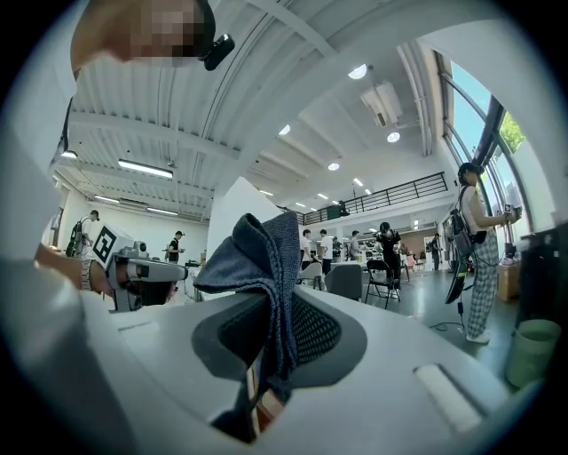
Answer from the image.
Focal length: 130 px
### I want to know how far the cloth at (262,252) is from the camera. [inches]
4.1 inches.

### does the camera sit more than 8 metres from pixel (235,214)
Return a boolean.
False

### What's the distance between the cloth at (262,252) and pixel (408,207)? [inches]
251.8 inches.

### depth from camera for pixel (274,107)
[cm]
132.5 centimetres.

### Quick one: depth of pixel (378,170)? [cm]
530.5 centimetres.

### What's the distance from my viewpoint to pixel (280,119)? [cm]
136.7 centimetres.

